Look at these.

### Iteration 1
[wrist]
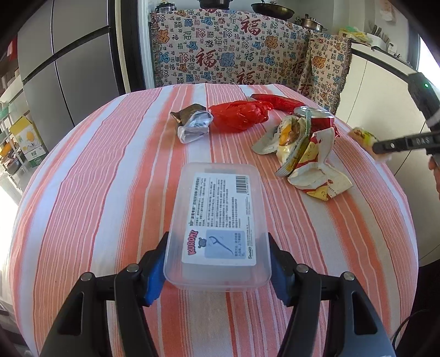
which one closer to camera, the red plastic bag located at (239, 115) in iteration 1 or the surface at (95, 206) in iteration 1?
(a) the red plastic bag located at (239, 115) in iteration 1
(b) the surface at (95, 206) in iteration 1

(b) the surface at (95, 206) in iteration 1

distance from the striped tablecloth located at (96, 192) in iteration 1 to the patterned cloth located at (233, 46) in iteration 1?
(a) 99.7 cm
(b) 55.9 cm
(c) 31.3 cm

(a) 99.7 cm


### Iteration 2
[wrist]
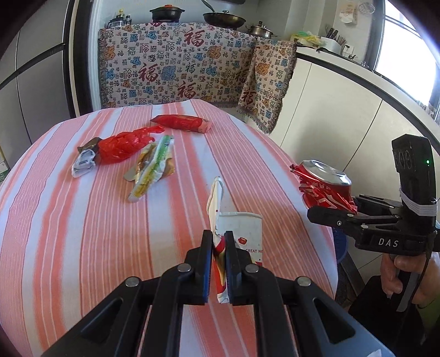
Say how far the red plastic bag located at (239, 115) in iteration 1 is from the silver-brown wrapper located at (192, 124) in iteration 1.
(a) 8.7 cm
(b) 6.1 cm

(b) 6.1 cm

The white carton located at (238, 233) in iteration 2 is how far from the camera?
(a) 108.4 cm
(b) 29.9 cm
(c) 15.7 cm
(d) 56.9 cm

(c) 15.7 cm

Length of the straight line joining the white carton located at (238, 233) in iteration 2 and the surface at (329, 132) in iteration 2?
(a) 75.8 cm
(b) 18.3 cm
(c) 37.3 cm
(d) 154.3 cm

(a) 75.8 cm

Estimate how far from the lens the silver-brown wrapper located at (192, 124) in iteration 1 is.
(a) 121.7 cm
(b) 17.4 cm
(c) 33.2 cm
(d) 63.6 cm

(b) 17.4 cm

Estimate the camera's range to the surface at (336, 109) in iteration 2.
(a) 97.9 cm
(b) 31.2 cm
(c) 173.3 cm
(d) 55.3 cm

(d) 55.3 cm

